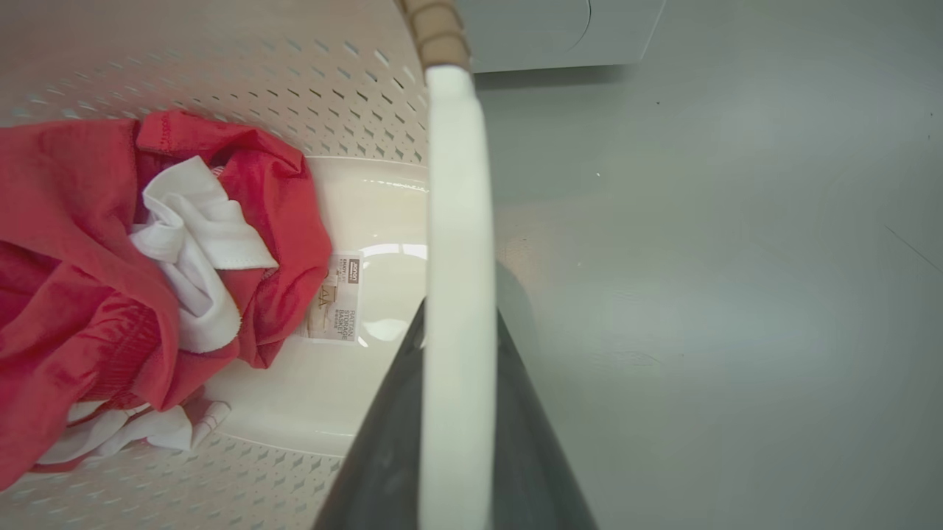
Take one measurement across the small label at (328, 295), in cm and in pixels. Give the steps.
Physical size ≈ 5.0 cm
Edges: (325, 338), (331, 258)
Size in pixels = √((331 - 325)² + (338 - 258)²) = 80 px
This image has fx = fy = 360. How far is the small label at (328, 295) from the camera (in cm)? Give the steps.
Depth = focal length · physical size / size in pixels = 360 · 5.0 / 80 = 22.5 cm
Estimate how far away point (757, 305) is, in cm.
19.2
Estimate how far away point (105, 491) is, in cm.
17.2
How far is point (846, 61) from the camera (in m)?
0.187
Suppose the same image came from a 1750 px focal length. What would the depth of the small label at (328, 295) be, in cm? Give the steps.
Depth = focal length · physical size / size in pixels = 1750 · 5.0 / 80 = 109.4 cm
